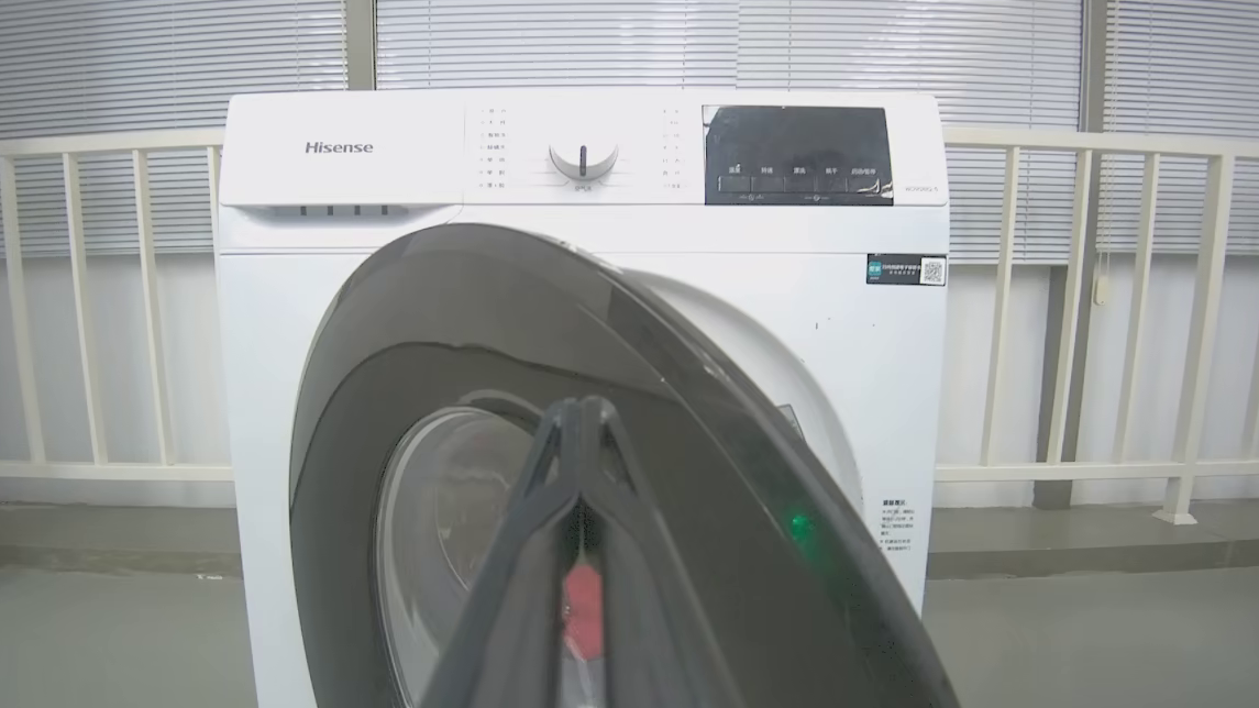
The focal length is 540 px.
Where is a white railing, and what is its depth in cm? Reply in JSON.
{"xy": [1016, 141], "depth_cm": 116.7}
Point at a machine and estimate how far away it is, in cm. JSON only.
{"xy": [636, 258], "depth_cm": 42.4}
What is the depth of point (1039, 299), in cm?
142.2
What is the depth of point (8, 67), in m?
1.15
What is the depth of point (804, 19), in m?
1.20
